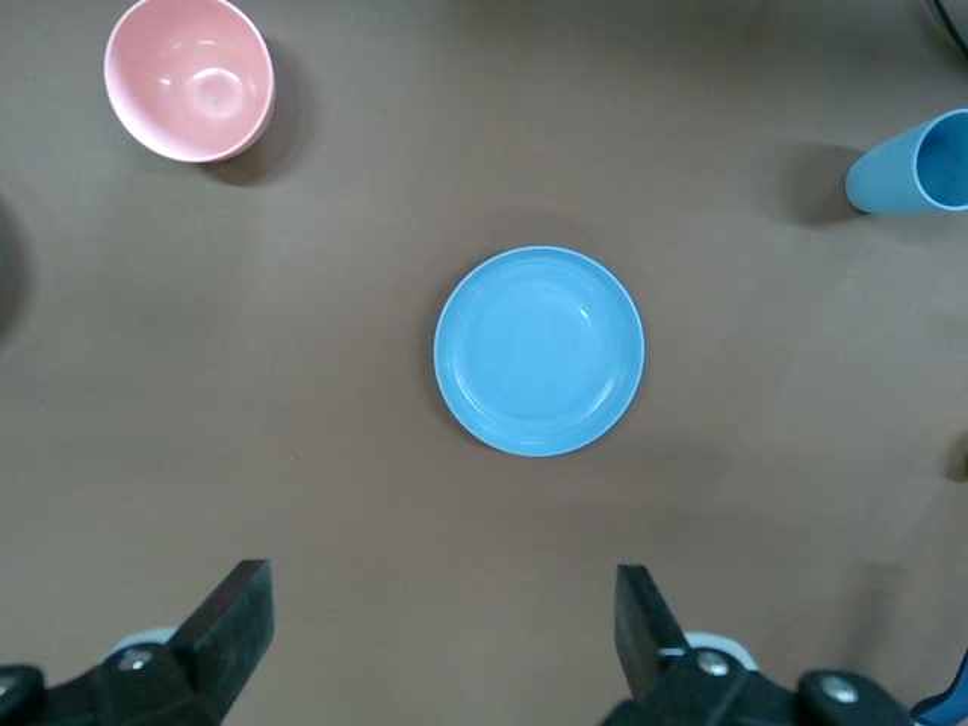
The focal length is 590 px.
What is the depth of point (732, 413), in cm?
58.7
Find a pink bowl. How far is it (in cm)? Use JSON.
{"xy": [189, 82], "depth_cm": 51.9}
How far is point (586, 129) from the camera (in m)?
0.549
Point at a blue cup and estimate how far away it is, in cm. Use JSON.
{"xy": [905, 177], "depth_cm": 48.0}
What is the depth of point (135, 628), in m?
0.590
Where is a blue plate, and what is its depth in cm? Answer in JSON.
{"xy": [539, 344], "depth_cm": 56.7}
